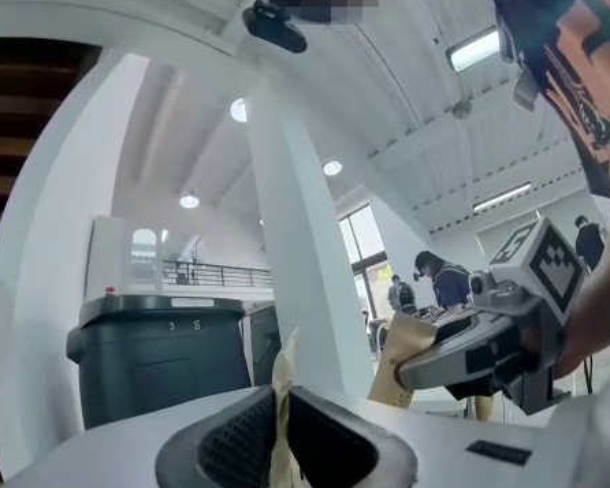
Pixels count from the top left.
The camera is separated from point (159, 417) by 4.8cm.
The camera is separated from point (353, 388) by 51.2cm.
The camera is separated from point (215, 354) by 51.0cm.
The camera is separated from point (240, 383) by 53.1cm.
The camera is separated from point (260, 346) by 85.3cm.
The camera is separated from point (293, 405) by 8.1cm.
